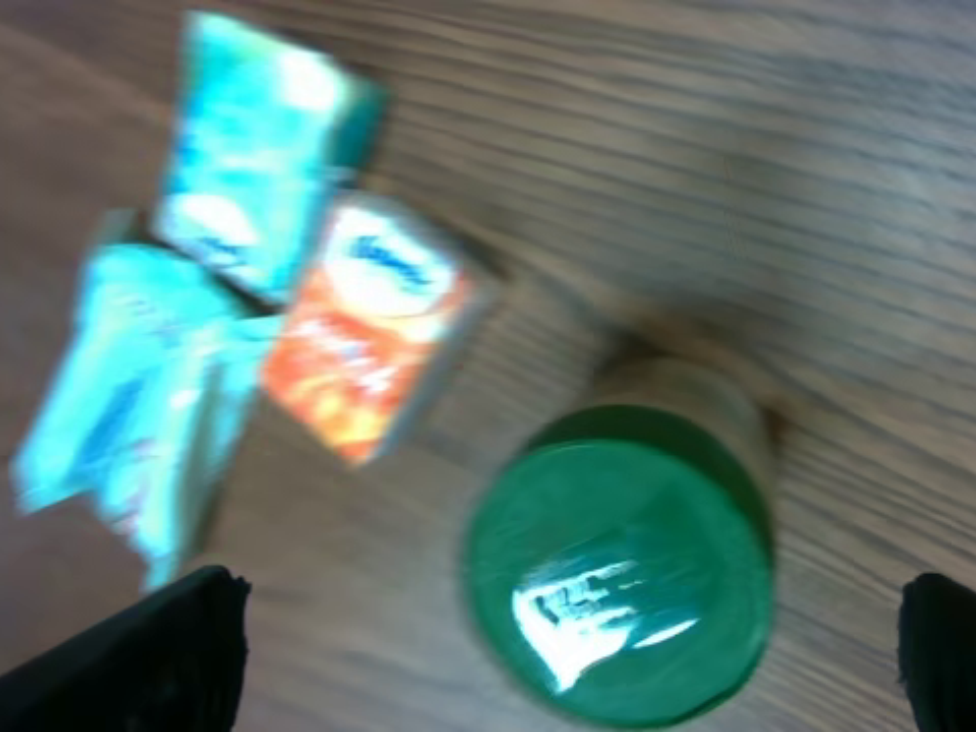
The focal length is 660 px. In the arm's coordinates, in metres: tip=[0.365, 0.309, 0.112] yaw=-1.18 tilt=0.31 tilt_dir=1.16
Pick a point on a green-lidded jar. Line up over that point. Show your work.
Green-lidded jar: at (619, 537)
Going straight down, the gripper lands at: (624, 514)
Gap right in the picture ≈ -0.001 m
Gap up in the picture ≈ -0.005 m
Picture right, in the arm's axes = (cos(yaw), sin(yaw)) = (cos(-1.18), sin(-1.18)) = (0.381, -0.925)
Picture up, in the arm's axes = (-sin(yaw), cos(yaw)) = (0.925, 0.381)
Move = gap right · picture right + gap up · picture up = -0.001 · (0.381, -0.925) + (-0.005) · (0.925, 0.381) = (-0.005, -0.001) m
Target = tip + move = (0.365, 0.309) + (-0.005, -0.001) = (0.360, 0.308) m
Distance to move = √((-0.005)² + (-0.001)²) = 0.005 m
Lined up already (within 0.02 m)? 0.005 < 0.02, so yes
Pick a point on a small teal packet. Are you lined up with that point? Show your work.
Small teal packet: at (279, 112)
Going straight down, the gripper lands at: (624, 514)
Gap right in the picture ≈ -0.113 m
Gap up in the picture ≈ 0.085 m
Picture right, in the arm's axes = (cos(yaw), sin(yaw)) = (cos(-1.18), sin(-1.18)) = (0.381, -0.925)
Picture up, in the arm's axes = (-sin(yaw), cos(yaw)) = (0.925, 0.381)
Move = gap right · picture right + gap up · picture up = -0.113 · (0.381, -0.925) + 0.085 · (0.925, 0.381) = (0.036, 0.137) m
Target = tip + move = (0.365, 0.309) + (0.036, 0.137) = (0.401, 0.446) m
Distance to move = √(0.036² + 0.137²) = 0.142 m
Lined up (within 0.02 m)? 0.142 ≥ 0.02, so no
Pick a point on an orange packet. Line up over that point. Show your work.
Orange packet: at (393, 295)
Going straight down, the gripper lands at: (624, 514)
Gap right in the picture ≈ -0.078 m
Gap up in the picture ≈ 0.033 m
Picture right, in the arm's axes = (cos(yaw), sin(yaw)) = (cos(-1.18), sin(-1.18)) = (0.381, -0.925)
Picture up, in the arm's axes = (-sin(yaw), cos(yaw)) = (0.925, 0.381)
Move = gap right · picture right + gap up · picture up = -0.078 · (0.381, -0.925) + 0.033 · (0.925, 0.381) = (0.001, 0.085) m
Target = tip + move = (0.365, 0.309) + (0.001, 0.085) = (0.366, 0.394) m
Distance to move = √(0.001² + 0.085²) = 0.085 m
Lined up already (within 0.02 m)? 0.085 ≥ 0.02, so no
